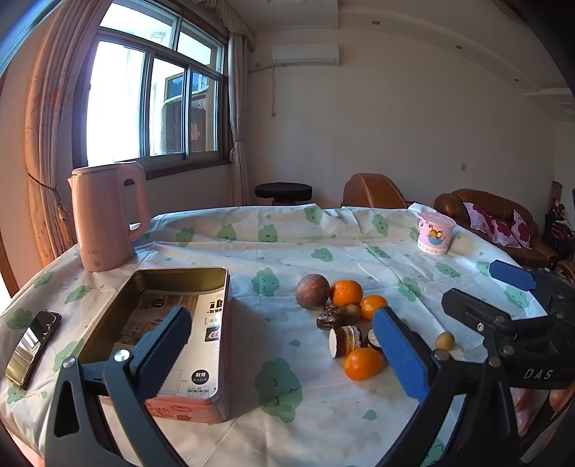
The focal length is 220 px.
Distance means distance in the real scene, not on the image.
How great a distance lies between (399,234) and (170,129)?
1.812 metres

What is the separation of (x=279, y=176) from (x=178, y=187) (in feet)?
4.366

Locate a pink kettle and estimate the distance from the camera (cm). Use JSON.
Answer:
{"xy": [108, 216], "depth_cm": 33.8}

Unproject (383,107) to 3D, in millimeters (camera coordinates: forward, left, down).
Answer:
(1978, -1191, -1603)

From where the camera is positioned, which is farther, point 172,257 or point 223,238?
point 223,238

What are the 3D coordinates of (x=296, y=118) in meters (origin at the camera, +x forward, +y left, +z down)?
(2.263, -0.175, -1.501)

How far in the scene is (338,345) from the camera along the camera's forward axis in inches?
7.77

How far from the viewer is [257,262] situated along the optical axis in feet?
1.289

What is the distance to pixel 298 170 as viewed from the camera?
2.502 m

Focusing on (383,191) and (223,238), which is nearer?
(223,238)

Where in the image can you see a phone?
(32, 347)

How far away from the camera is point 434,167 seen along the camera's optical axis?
2.085 m

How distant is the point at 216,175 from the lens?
2.089 m

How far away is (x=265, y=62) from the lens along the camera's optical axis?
1.998 metres

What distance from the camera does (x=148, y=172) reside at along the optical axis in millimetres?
1204

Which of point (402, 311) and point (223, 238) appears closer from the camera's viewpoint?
point (402, 311)

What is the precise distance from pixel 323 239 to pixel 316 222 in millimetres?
46

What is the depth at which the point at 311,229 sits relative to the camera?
50.2 cm

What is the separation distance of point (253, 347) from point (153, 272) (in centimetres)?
18.5

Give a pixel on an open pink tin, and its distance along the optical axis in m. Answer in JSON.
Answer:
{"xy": [201, 350], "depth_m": 0.212}
